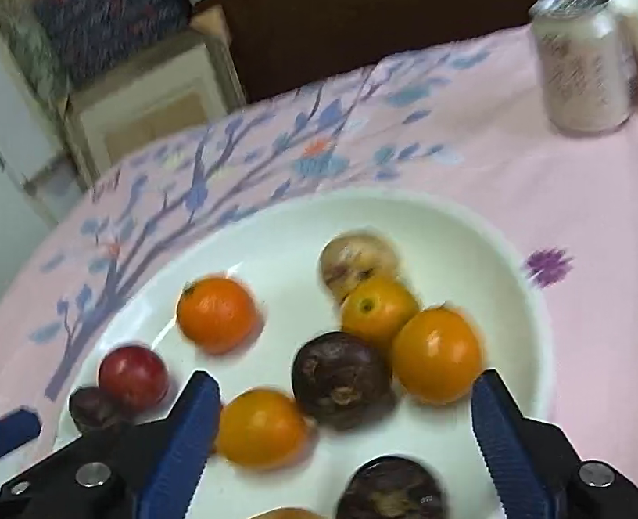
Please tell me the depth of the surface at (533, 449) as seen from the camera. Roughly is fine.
8 centimeters
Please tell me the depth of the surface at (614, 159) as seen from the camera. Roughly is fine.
26 centimeters
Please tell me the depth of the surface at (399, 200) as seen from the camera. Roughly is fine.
26 centimeters
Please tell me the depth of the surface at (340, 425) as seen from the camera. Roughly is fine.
20 centimeters
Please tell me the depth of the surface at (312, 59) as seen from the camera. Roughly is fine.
107 centimeters
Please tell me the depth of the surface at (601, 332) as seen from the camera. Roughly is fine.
19 centimeters
